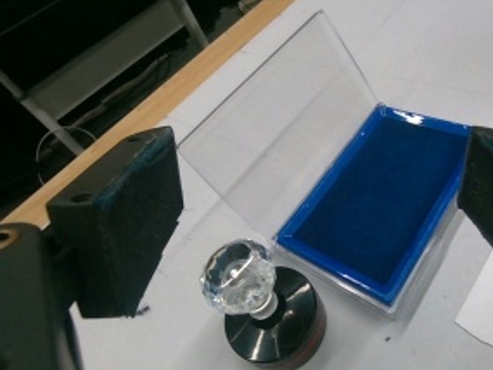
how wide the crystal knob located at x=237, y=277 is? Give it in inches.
1.3 inches.
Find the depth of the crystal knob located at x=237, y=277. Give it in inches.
6.4 inches.
